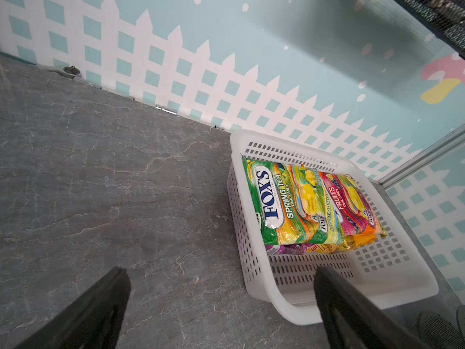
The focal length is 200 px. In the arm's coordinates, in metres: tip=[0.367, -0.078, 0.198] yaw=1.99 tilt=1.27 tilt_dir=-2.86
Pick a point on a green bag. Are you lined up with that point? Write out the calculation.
Green bag: at (272, 199)
Where the gripper would land if lowered straight down: (153, 332)
Gap right in the image ≈ 0.124 m
Gap up in the image ≈ 0.140 m
Image right, in the arm's axes = (cos(yaw), sin(yaw)) = (cos(1.99), sin(1.99)) = (-0.407, 0.913)
Image up, in the arm's axes = (-sin(yaw), cos(yaw)) = (-0.913, -0.407)
Move = gap right × image right + gap up × image up = 0.124 × (-0.407, 0.913) + 0.140 × (-0.913, -0.407) = (-0.178, 0.056) m
New position = tip + move = (0.367, -0.078) + (-0.178, 0.056) = (0.189, -0.022) m
Distance to move = √((-0.178)² + 0.056²) = 0.187 m
Lined up (within 0.02 m)? 0.187 ≥ 0.02, so no
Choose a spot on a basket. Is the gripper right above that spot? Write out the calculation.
Basket: at (251, 266)
Where the gripper would land if lowered straight down: (153, 332)
Gap right in the image ≈ 0.104 m
Gap up in the image ≈ 0.064 m
Image right, in the arm's axes = (cos(yaw), sin(yaw)) = (cos(1.99), sin(1.99)) = (-0.407, 0.913)
Image up, in the arm's axes = (-sin(yaw), cos(yaw)) = (-0.913, -0.407)
Move = gap right × image right + gap up × image up = 0.104 × (-0.407, 0.913) + 0.064 × (-0.913, -0.407) = (-0.101, 0.069) m
New position = tip + move = (0.367, -0.078) + (-0.101, 0.069) = (0.266, -0.009) m
Distance to move = √((-0.101)² + 0.069²) = 0.122 m
Lined up (within 0.02 m)? 0.122 ≥ 0.02, so no
